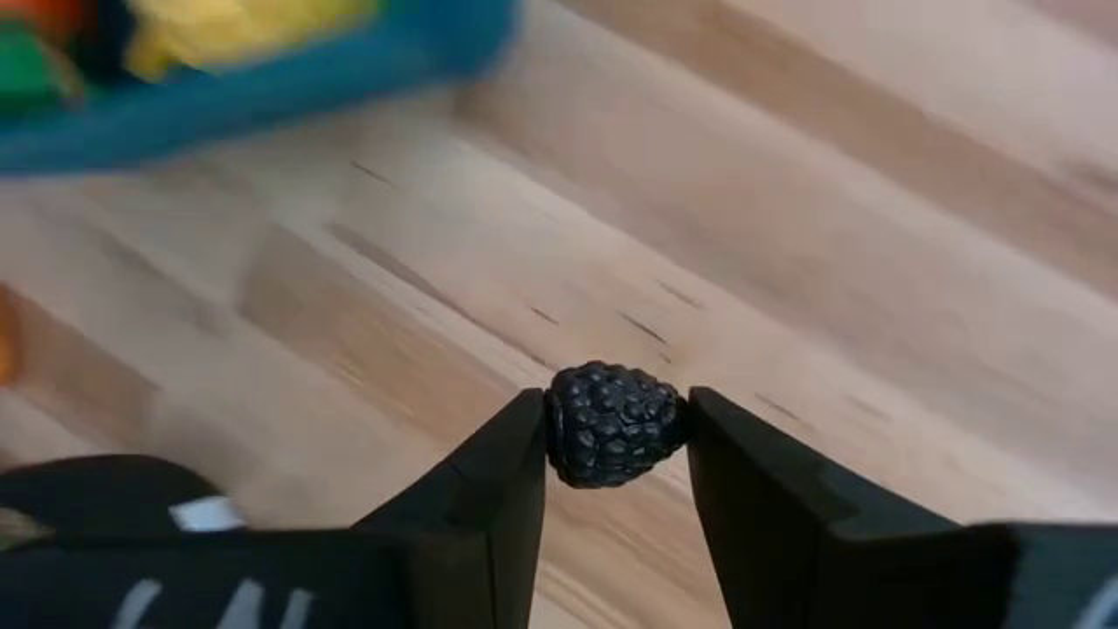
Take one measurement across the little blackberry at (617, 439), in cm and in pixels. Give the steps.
Actual span ~ 2.1 cm
Endpoints: (614, 365), (620, 485)
Span in pixels = sqrt((620 - 614)**2 + (485 - 365)**2) = 120 px
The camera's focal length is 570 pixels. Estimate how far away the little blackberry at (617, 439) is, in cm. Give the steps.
Distance = focal length * actual span / span in pixels = 570 * 2.1 / 120 = 10.0 cm
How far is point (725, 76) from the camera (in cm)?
14.2
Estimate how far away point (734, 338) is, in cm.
15.5
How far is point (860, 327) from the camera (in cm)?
14.7
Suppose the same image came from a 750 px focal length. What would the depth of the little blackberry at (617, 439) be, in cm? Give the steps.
Distance = focal length * actual span / span in pixels = 750 * 2.1 / 120 = 13.1 cm
